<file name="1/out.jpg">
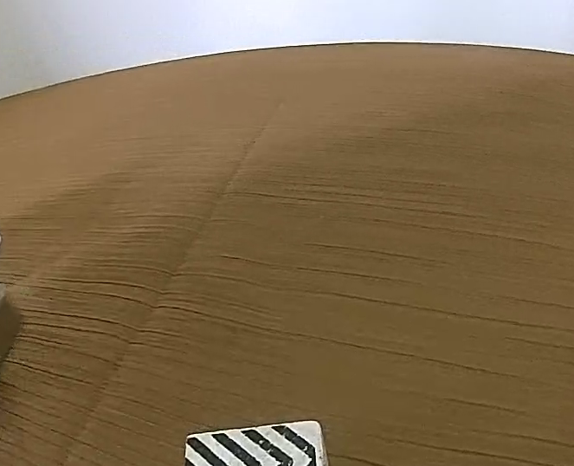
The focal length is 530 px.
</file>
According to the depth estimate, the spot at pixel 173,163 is 31.2cm from the camera.
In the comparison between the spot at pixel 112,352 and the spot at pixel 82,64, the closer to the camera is the spot at pixel 112,352.
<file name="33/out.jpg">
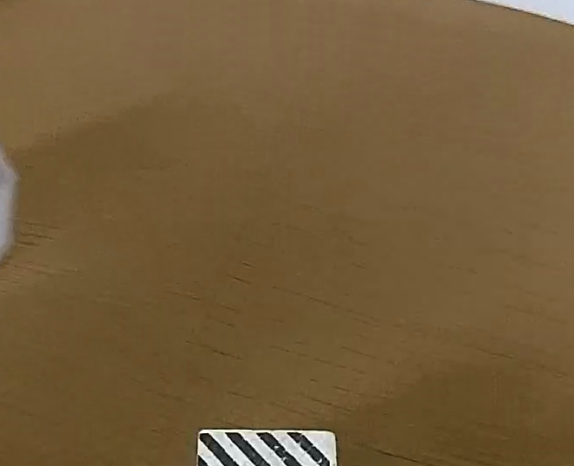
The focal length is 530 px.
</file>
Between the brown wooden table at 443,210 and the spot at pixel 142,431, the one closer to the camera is the spot at pixel 142,431.
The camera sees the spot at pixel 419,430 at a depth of 14.6cm.
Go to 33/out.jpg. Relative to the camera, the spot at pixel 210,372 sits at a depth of 15.7cm.
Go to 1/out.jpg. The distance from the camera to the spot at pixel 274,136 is 31.1cm.
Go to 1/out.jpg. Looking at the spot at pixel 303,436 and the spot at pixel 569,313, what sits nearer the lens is the spot at pixel 303,436.
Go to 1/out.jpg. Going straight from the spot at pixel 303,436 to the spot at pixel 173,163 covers 23.2cm.
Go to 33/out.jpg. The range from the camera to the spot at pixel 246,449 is 10.0cm.
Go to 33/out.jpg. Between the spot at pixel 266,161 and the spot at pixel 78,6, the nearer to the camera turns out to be the spot at pixel 266,161.
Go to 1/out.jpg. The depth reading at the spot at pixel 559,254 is 19.8cm.
